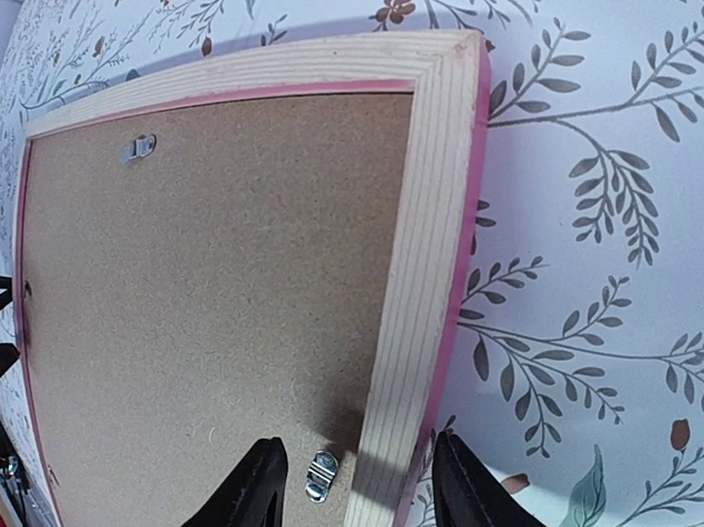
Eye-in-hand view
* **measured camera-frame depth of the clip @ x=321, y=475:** 11 cm.
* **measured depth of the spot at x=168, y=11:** 15 cm.
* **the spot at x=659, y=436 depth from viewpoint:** 7 cm.
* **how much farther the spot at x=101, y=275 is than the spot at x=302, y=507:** 5 cm.
